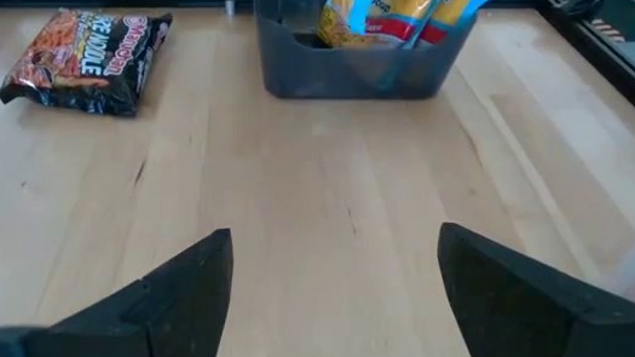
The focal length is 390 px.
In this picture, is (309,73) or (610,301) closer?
(610,301)

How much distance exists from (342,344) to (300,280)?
48 mm

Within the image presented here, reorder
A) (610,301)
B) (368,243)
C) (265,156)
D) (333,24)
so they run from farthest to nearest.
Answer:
1. (333,24)
2. (265,156)
3. (368,243)
4. (610,301)

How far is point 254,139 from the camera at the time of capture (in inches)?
13.53

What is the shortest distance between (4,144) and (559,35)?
24.48 inches

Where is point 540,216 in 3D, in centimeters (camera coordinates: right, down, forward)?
(17.1, 2.9, 31.3)

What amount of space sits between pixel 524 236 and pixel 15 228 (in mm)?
368

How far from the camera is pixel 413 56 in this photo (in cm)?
36.5

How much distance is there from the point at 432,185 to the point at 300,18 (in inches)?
10.63

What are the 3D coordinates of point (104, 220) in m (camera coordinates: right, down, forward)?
(-0.154, 0.031, 0.273)

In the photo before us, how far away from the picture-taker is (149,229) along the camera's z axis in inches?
10.70

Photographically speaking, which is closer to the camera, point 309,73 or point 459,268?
point 459,268

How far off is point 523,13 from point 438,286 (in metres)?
0.455

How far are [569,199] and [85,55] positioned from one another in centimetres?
43.7

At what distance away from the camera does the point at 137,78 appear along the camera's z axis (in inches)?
14.06

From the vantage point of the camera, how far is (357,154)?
13.46 inches

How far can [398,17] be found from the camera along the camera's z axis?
0.359 meters

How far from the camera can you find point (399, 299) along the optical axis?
0.253 metres

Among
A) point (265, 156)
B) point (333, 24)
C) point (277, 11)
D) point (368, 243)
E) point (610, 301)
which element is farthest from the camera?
point (277, 11)

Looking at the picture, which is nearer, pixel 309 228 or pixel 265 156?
pixel 309 228

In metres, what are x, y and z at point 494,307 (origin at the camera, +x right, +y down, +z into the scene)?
(0.035, 0.026, 0.081)

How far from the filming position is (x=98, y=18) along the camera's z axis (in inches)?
15.08

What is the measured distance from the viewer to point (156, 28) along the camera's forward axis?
404 mm
